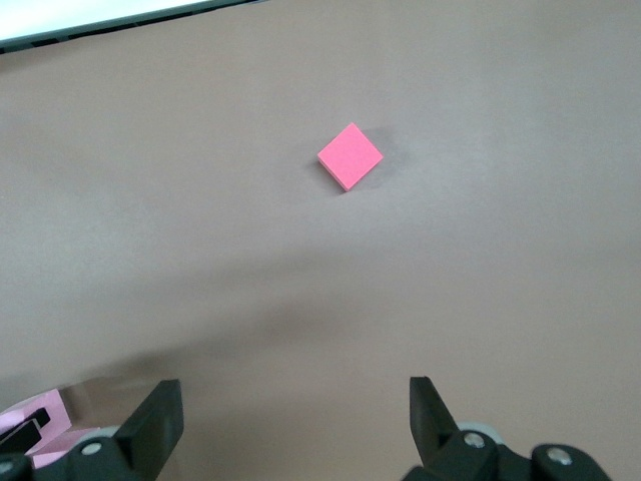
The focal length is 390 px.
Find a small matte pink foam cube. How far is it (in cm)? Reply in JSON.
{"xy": [351, 155], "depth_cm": 48.1}
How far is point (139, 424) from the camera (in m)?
0.12
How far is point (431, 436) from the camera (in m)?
0.12
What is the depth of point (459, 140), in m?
0.53
